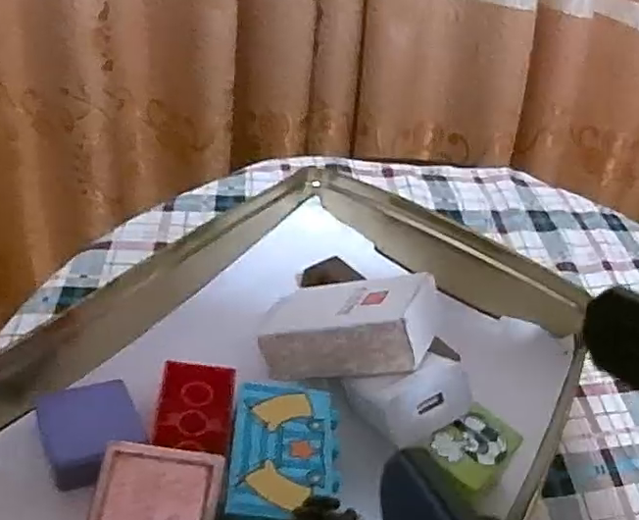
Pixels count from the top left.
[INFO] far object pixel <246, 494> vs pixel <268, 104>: pixel <268, 104>
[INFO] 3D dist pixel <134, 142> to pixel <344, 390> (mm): 488
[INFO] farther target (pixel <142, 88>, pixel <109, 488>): pixel <142, 88>
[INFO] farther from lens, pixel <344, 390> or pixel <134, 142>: pixel <134, 142>
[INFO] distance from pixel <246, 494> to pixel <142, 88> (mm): 542
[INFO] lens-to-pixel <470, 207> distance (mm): 447
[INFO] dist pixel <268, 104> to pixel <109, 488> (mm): 507
